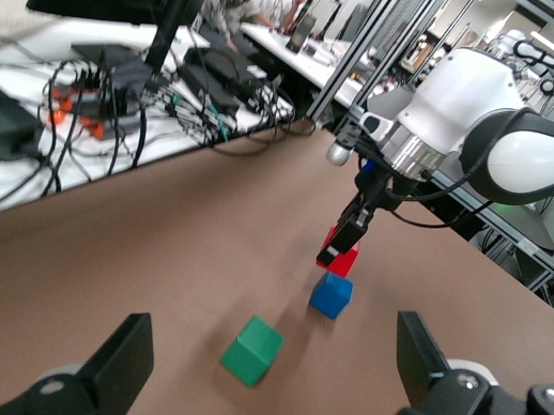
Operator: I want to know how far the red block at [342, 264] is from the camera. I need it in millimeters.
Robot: about 635 millimeters
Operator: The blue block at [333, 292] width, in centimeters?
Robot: about 5.6 centimeters
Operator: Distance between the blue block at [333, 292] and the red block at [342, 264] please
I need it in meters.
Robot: about 0.044 meters
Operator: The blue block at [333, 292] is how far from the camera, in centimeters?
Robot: about 62.9 centimeters
